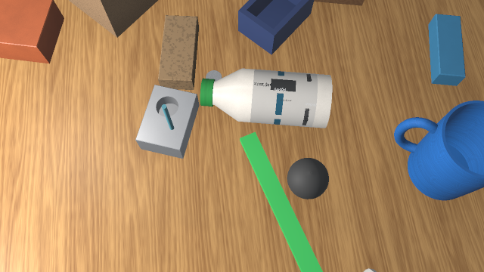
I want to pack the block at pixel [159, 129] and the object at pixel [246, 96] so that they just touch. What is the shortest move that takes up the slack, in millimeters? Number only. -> 5
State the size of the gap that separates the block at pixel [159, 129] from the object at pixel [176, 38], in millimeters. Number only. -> 9
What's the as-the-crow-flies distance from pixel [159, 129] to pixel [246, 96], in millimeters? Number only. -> 98
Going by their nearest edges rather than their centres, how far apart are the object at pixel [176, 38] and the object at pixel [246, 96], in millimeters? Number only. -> 13
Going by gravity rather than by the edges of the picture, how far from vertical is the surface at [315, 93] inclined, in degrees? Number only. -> 79
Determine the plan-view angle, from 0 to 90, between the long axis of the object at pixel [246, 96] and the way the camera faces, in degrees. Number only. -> 87
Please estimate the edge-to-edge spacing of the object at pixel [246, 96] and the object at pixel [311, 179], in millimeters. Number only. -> 36
